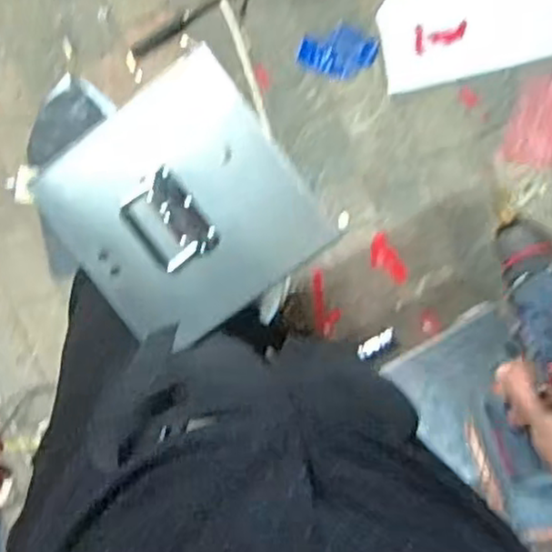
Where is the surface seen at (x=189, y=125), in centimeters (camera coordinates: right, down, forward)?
(-9.7, -16.5, 72.6)

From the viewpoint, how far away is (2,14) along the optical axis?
4.155 feet

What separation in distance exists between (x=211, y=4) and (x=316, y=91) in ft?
0.89

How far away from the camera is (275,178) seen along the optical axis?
74.5cm

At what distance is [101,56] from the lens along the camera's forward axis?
1.32 metres

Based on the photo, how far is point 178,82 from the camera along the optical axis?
71.9 centimetres

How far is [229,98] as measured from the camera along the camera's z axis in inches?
28.53

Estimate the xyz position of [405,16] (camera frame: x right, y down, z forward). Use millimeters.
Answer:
(233, -505, 1379)

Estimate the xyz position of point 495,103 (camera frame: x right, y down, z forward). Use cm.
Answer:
(39.9, -33.7, 141.9)

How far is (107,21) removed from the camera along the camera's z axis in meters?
1.31

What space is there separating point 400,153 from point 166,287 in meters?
0.81

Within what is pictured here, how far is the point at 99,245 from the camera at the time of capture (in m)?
0.74

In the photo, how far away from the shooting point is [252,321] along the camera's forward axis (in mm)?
1388

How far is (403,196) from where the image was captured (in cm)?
143.9
